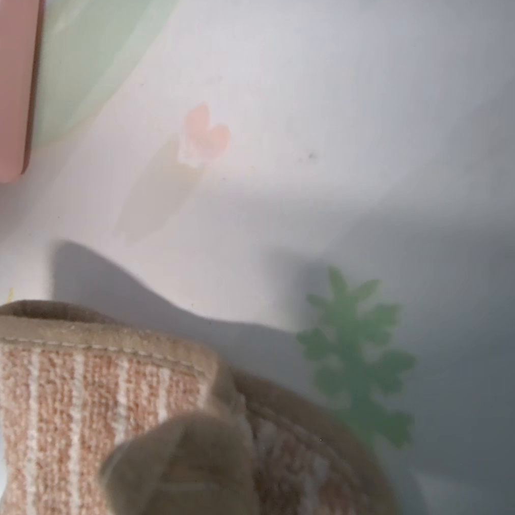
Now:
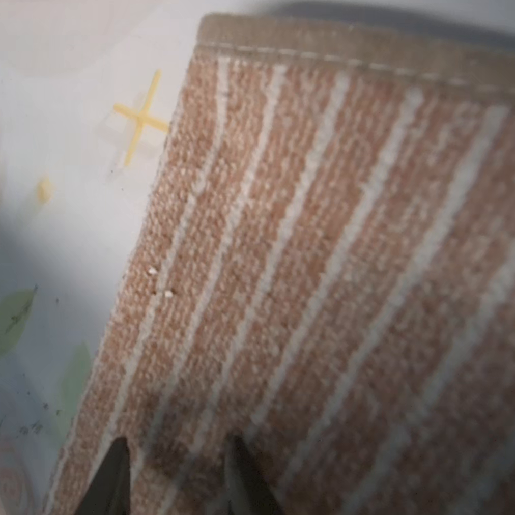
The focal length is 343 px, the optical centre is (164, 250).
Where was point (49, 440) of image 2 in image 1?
out of view
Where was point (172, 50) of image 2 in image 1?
[16, 277]
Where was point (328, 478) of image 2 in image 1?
out of view
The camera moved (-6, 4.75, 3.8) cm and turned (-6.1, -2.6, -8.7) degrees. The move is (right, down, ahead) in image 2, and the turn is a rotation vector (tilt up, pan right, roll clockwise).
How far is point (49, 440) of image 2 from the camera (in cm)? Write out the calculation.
Same point in image 1: out of view, so can't triangulate
Depth: about 15.1 cm
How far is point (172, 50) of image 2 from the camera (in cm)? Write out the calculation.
Same point in image 1: (16, 277)
Lens distortion: small, but non-square pixels can throw off triangulation
Depth: about 11.4 cm
